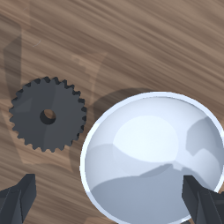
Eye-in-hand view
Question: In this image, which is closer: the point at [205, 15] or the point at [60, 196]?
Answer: the point at [205, 15]

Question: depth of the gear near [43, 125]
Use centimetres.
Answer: 16.9 cm

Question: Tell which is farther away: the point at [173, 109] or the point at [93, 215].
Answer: the point at [93, 215]

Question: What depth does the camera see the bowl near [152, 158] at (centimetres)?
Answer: 19.4 cm

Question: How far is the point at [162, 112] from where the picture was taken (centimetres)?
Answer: 18.1 cm

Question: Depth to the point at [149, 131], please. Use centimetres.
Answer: 18.8 cm

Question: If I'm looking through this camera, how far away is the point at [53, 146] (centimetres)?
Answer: 17.3 cm

